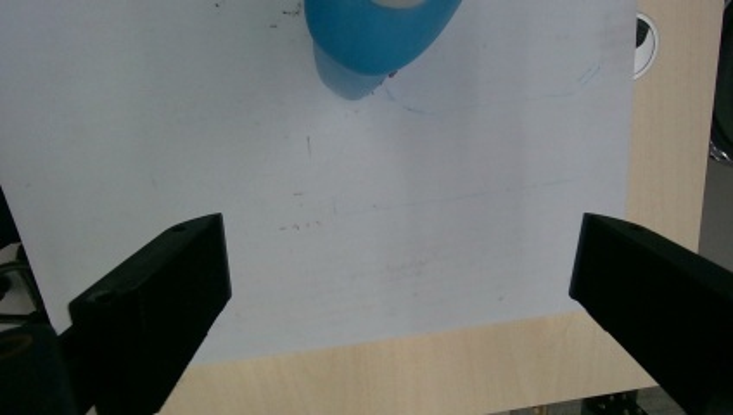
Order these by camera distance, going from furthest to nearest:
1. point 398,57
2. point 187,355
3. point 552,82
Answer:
1. point 552,82
2. point 398,57
3. point 187,355

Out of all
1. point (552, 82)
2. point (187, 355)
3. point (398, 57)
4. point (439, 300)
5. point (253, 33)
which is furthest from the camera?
point (439, 300)

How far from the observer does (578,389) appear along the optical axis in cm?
37.7

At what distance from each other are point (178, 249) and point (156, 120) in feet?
0.82

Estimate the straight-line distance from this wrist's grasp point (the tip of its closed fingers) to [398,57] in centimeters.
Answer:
6.2

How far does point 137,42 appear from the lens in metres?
0.27

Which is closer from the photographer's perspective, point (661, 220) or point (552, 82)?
point (552, 82)

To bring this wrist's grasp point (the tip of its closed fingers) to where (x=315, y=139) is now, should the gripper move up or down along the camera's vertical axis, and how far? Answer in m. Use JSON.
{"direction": "up", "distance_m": 0.059}

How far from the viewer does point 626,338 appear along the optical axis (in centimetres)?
8.2

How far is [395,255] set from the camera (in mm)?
321

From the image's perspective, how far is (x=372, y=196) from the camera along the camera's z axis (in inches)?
12.11

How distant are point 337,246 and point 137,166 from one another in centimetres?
16.9

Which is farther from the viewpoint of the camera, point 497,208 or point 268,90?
point 497,208

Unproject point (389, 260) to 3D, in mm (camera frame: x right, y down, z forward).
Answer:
(20, 46, 321)

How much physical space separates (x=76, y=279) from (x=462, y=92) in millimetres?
349

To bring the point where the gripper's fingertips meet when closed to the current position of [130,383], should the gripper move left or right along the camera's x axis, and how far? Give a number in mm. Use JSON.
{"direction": "left", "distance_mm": 47}

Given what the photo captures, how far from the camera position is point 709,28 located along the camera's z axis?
1.008 ft

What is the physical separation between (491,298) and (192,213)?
26.5cm

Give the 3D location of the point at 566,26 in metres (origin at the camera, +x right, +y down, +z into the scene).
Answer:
(0.154, -0.139, 0.287)

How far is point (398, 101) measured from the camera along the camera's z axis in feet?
0.96

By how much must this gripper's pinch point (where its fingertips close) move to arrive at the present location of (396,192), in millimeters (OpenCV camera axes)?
(16, -18, 196)

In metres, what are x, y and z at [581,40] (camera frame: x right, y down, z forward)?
(0.168, -0.129, 0.290)

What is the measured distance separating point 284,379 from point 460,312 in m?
0.17

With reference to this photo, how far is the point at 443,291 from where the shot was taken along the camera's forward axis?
331 mm

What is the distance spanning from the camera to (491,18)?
28.2cm

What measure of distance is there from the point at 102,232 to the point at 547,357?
41.3 cm

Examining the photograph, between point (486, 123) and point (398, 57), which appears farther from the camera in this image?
point (486, 123)
